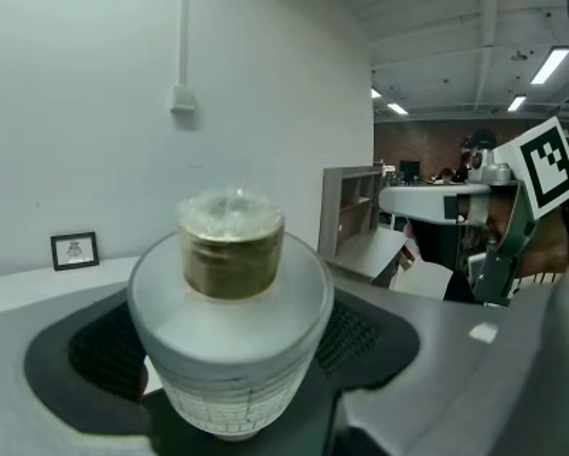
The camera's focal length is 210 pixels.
For the spot at <418, 88> versus the spot at <222, 140>, closer to the camera is the spot at <222, 140>.
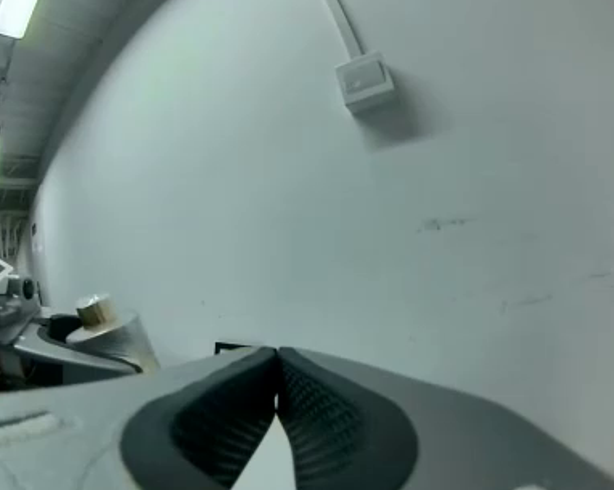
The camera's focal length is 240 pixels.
For the spot at <129, 346> versus the spot at <158, 334>, closer to the camera is the spot at <129, 346>.
